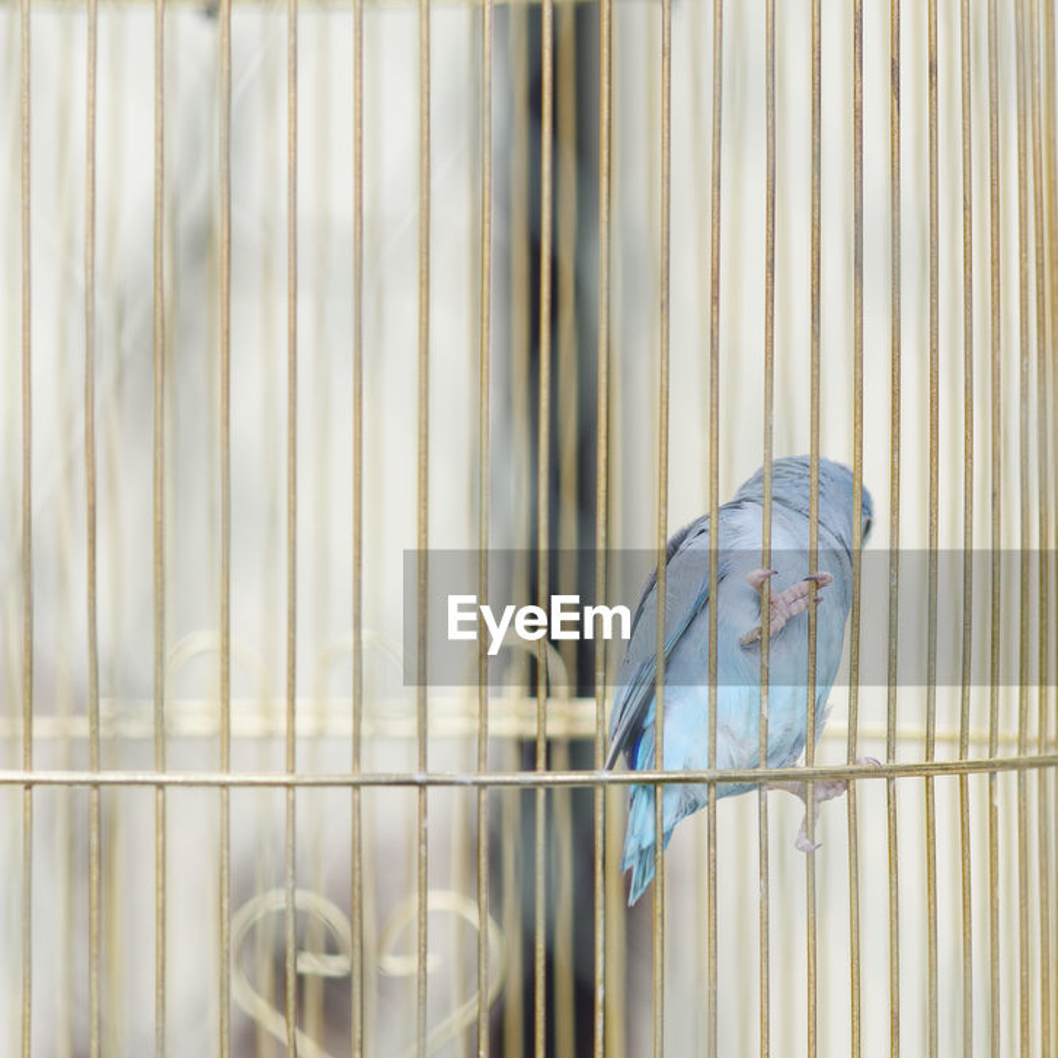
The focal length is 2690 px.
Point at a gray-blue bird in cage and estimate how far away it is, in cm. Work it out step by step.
Location: (737, 649)
Opposite edges: (633, 903), (827, 459)
Size in pixels = √((827 - 633)² + (903 - 459)²) = 485 px
Physical size ≈ 11.9 cm
Depth = focal length · physical size / size in pixels = 2690 · 11.9 / 485 = 66.0 cm
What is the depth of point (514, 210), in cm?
97.3
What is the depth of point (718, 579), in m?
0.646
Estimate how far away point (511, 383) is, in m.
0.984
